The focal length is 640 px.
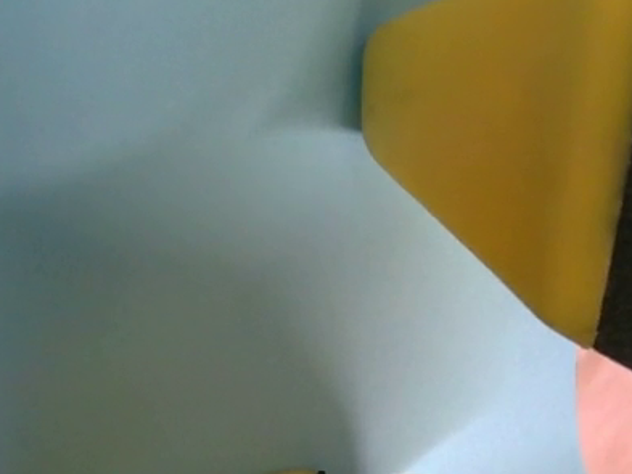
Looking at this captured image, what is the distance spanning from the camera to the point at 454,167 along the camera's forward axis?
0.063 meters

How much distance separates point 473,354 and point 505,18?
0.062m

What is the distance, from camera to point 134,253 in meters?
0.073

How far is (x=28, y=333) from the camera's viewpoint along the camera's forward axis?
0.226 ft

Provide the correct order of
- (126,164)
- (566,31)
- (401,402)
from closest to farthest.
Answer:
(566,31)
(126,164)
(401,402)

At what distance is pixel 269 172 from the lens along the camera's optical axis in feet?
0.259

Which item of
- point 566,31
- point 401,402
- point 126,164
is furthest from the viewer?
point 401,402

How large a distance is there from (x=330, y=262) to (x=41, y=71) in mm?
41

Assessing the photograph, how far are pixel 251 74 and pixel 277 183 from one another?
0.044 feet

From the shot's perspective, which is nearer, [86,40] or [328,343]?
[86,40]

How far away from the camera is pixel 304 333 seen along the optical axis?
86 mm

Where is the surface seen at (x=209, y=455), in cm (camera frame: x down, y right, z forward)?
(2.9, -1.4, 8.2)

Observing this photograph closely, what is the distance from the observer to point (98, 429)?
0.075 m

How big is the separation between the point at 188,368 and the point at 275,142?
0.030 meters

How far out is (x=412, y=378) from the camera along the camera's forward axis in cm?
9.7

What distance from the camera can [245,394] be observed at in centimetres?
8.3

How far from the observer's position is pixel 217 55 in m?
0.073

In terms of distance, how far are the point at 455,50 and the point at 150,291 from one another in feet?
0.141

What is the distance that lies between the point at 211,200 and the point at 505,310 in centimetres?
5.5

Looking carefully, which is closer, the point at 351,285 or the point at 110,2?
the point at 110,2

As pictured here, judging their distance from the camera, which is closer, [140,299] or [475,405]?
[140,299]

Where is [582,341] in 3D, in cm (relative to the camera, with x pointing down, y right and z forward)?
(0.9, 2.3, 5.4)

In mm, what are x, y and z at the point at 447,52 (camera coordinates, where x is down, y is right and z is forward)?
(-18, 13, 62)
